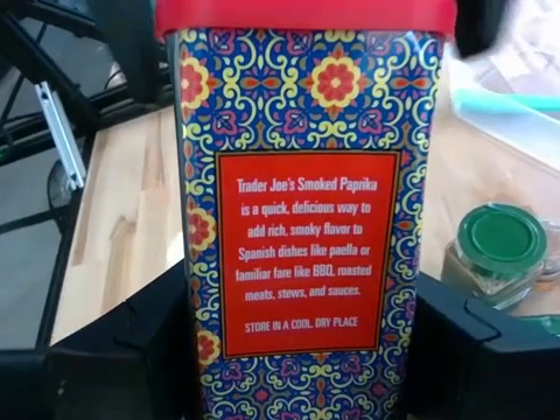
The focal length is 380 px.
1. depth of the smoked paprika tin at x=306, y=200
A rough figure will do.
About 6 cm from the camera.
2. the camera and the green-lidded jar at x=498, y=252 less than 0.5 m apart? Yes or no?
Yes
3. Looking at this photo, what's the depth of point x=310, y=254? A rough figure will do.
Point x=310, y=254 sits about 7 cm away.
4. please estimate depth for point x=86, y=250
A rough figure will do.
46 cm or so.
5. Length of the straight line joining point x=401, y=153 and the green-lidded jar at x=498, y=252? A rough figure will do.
They're about 19 cm apart.
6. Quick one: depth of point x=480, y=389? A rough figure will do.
The depth is 7 cm.
